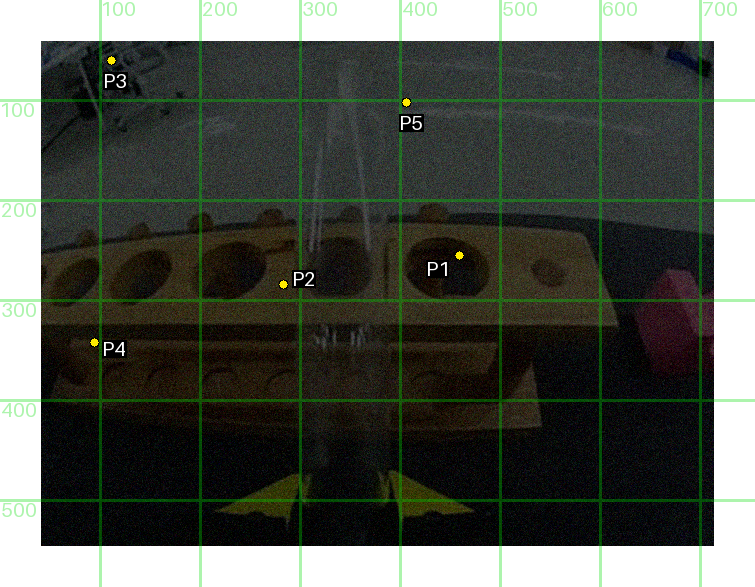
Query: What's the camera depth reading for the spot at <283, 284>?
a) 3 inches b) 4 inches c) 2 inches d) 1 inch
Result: b) 4 inches
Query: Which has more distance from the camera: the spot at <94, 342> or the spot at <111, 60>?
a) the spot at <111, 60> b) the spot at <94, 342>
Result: a) the spot at <111, 60>
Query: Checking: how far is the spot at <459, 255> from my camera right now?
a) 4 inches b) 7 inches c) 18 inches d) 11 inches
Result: a) 4 inches
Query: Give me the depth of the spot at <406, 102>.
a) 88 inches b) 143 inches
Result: a) 88 inches
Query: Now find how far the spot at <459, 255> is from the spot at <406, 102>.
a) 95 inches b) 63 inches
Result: a) 95 inches
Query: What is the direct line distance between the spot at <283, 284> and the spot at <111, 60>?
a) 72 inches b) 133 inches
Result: b) 133 inches
